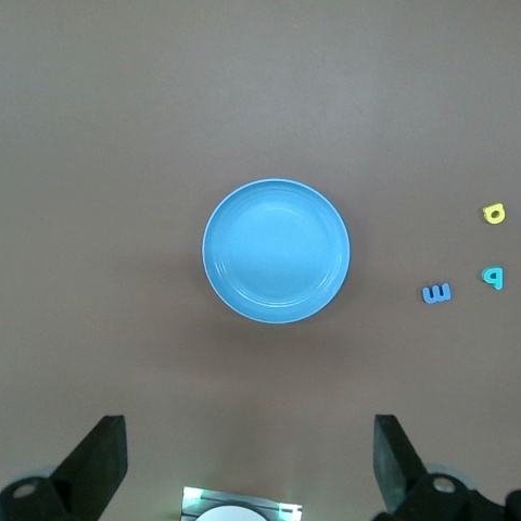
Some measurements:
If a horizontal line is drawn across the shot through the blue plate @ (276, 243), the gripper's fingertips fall below it.
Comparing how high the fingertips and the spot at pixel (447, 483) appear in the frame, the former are higher.
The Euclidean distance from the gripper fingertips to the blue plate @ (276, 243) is 43 cm.
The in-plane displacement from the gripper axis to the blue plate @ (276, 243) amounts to 1 cm to the right and 5 cm up.
